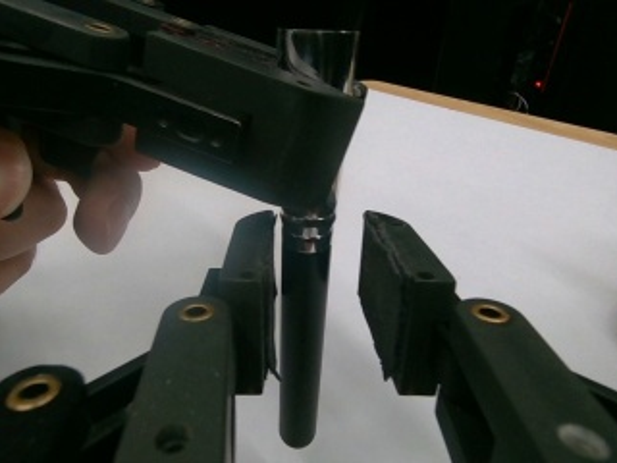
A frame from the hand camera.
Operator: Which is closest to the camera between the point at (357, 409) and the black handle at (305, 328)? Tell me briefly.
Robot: The closer one is the black handle at (305, 328).
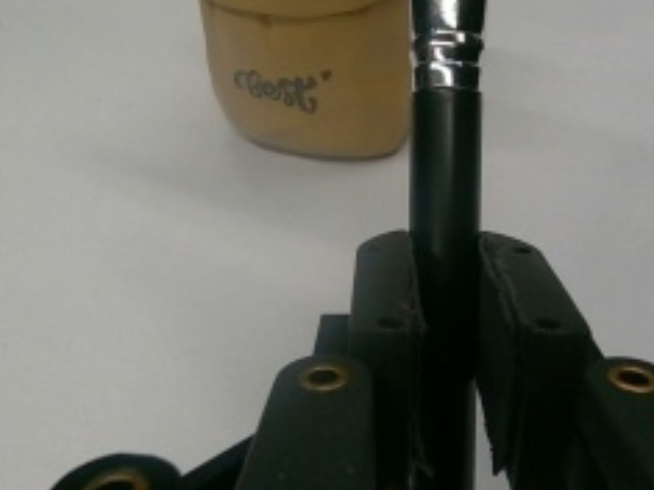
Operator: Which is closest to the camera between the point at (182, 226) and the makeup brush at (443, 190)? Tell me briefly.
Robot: The closer one is the makeup brush at (443, 190).
